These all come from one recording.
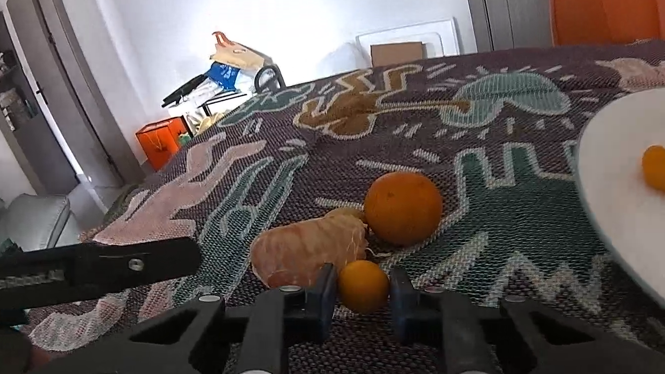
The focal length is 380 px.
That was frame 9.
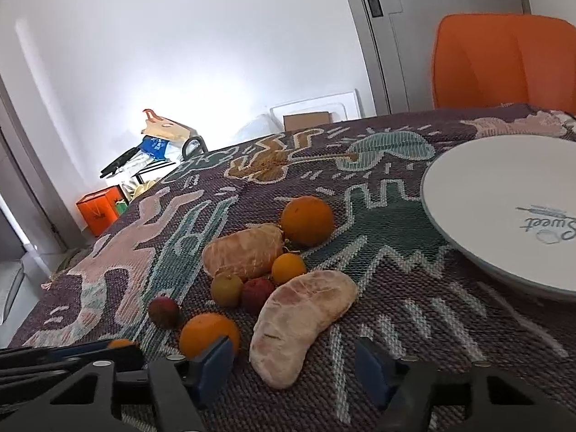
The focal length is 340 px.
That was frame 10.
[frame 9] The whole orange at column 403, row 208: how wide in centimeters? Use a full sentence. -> The physical width of the whole orange at column 403, row 208 comes out to 4.2 cm.
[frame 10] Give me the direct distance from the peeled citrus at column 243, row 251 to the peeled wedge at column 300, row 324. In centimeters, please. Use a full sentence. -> The distance from the peeled citrus at column 243, row 251 to the peeled wedge at column 300, row 324 is 8.7 cm.
